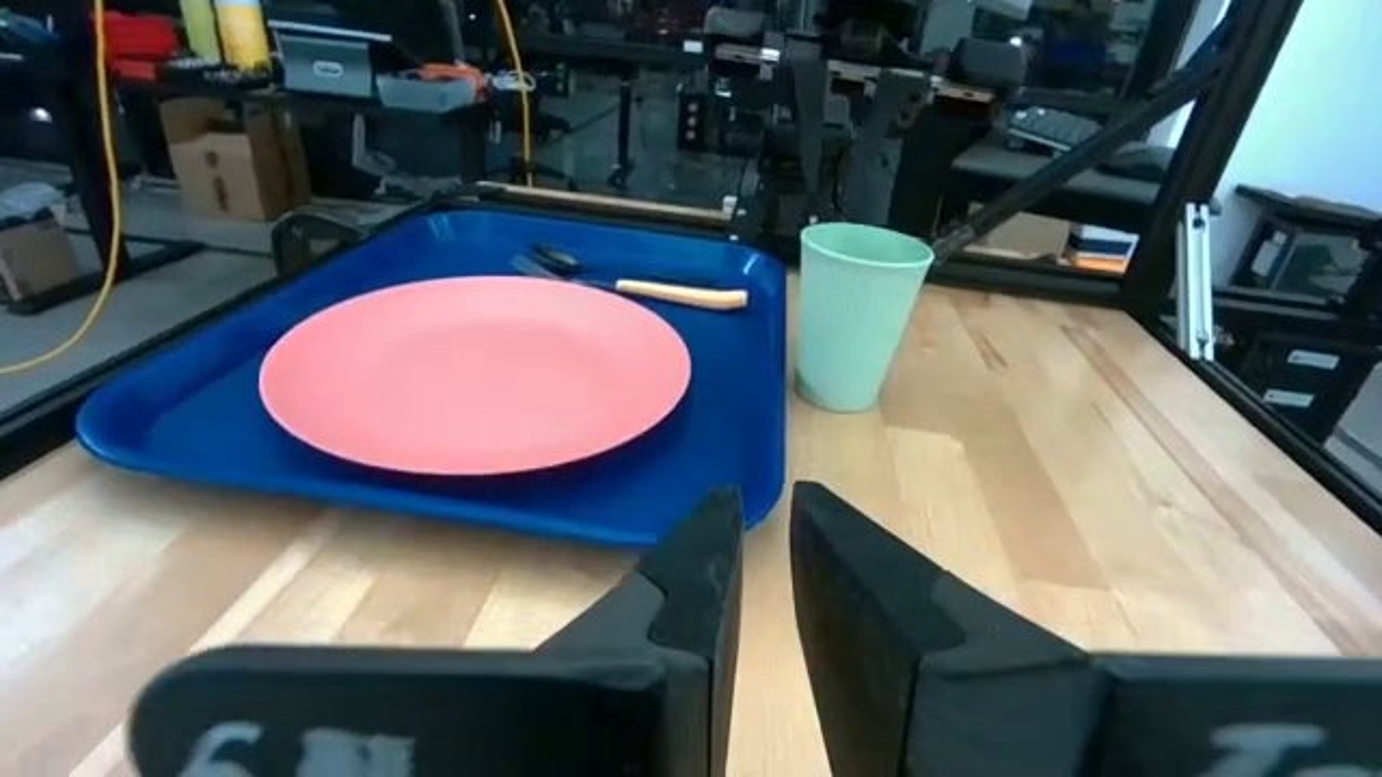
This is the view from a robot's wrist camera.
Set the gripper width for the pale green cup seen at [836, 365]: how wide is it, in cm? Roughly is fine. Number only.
7
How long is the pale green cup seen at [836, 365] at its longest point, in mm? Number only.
125
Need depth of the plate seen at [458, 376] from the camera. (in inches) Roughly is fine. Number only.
18
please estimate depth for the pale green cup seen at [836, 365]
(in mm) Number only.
460
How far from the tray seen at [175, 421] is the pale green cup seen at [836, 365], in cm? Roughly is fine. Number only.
39
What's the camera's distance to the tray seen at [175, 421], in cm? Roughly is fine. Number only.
39
